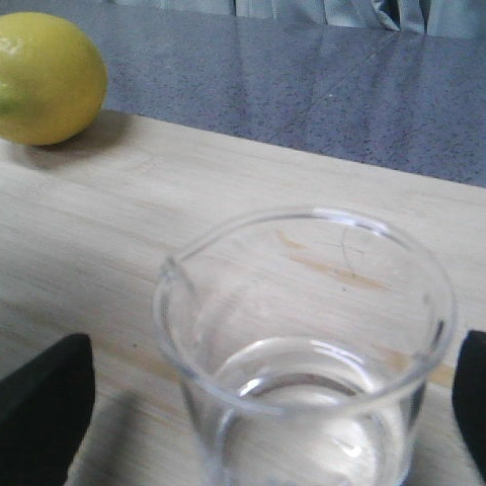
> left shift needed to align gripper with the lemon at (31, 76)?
yes
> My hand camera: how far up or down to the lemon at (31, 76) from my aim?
Around 0.057 m up, I think.
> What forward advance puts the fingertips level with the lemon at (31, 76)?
I'd say 0.146 m.
